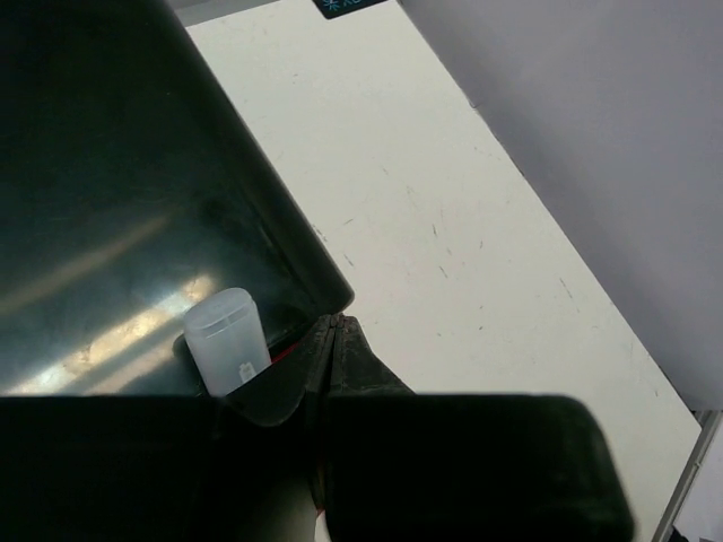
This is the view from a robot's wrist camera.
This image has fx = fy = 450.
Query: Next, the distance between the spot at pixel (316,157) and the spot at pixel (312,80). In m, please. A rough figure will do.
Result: That's roughly 0.09 m.
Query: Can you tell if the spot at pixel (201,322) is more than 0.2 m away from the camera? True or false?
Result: False.
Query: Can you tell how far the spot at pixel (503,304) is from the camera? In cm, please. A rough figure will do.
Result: Around 47 cm.
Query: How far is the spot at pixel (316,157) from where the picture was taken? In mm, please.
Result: About 425 mm from the camera.
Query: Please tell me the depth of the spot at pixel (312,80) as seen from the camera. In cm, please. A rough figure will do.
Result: Roughly 45 cm from the viewpoint.
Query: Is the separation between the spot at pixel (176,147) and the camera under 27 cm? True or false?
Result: True.
